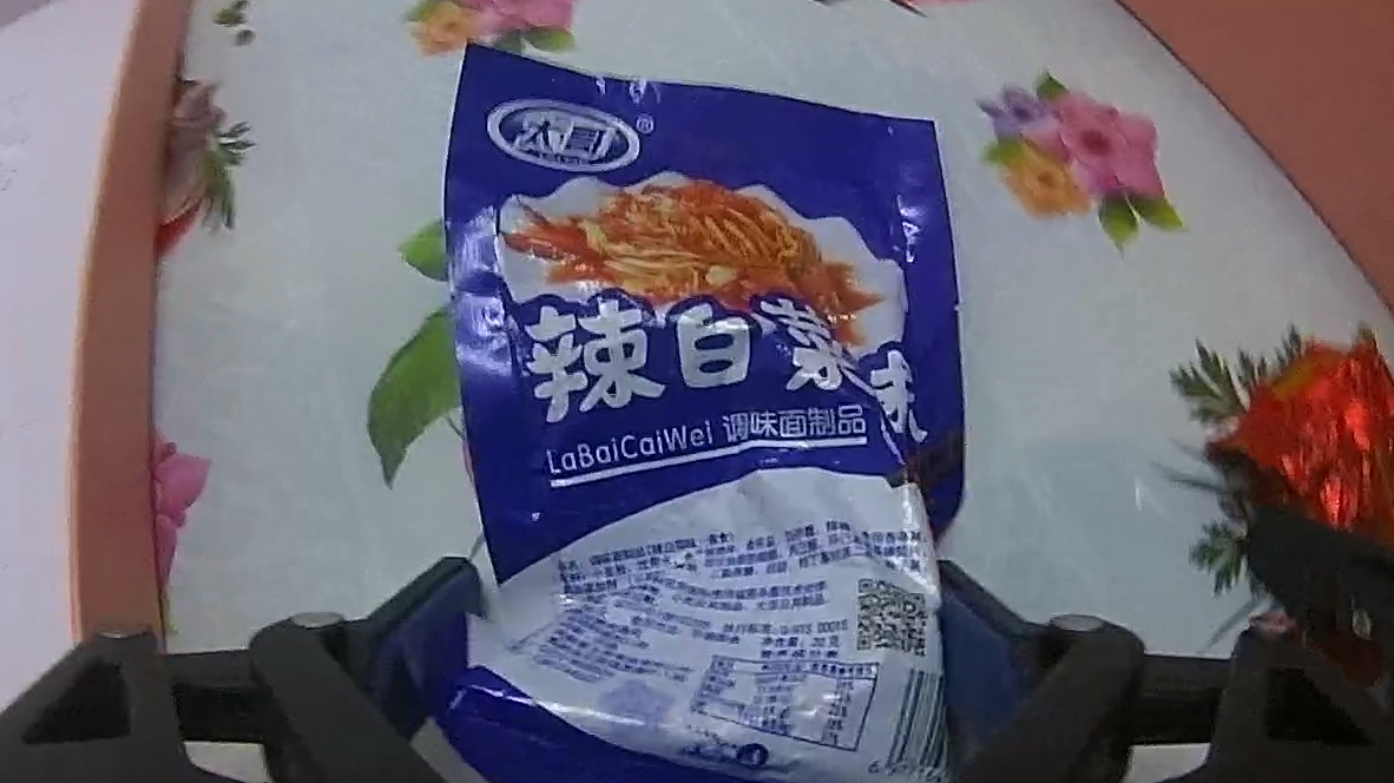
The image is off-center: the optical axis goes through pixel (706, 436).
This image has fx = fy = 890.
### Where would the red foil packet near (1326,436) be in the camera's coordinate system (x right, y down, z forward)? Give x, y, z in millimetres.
(136, 14, 157)

